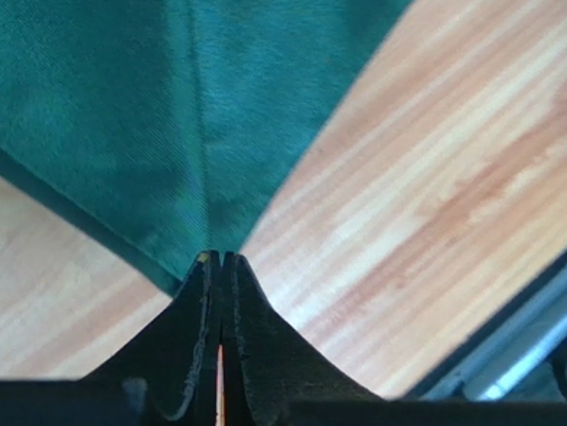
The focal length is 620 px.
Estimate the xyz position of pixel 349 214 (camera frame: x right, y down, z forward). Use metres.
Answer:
(0.023, 0.000, 0.223)

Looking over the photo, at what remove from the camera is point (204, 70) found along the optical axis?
0.571 ft

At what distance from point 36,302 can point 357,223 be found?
0.368 ft

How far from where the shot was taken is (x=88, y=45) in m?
0.15

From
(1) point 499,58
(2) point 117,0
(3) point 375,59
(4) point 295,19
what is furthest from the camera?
(1) point 499,58

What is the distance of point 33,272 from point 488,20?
0.17 m

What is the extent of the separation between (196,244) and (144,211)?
21 millimetres

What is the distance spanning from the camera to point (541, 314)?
317 mm

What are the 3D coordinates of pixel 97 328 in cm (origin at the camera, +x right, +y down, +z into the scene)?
(-5.7, 3.5, 18.7)

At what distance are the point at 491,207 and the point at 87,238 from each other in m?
0.17

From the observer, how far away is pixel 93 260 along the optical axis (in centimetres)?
17.8

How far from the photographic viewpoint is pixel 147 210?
17.8 cm

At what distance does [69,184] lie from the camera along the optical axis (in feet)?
0.54

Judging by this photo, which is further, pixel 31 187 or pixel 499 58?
pixel 499 58

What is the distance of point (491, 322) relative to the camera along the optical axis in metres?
0.29

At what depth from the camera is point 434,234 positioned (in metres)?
0.25

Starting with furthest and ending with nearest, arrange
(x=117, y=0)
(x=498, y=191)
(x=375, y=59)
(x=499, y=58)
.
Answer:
(x=498, y=191)
(x=499, y=58)
(x=375, y=59)
(x=117, y=0)

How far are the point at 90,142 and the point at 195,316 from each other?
0.265ft

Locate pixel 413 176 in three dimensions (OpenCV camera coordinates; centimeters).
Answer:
(4.7, -1.3, 23.3)

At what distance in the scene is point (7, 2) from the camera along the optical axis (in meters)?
0.14

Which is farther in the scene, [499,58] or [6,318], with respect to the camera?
[499,58]

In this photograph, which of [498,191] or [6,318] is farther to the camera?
[498,191]

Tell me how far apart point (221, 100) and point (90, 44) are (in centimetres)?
4.2
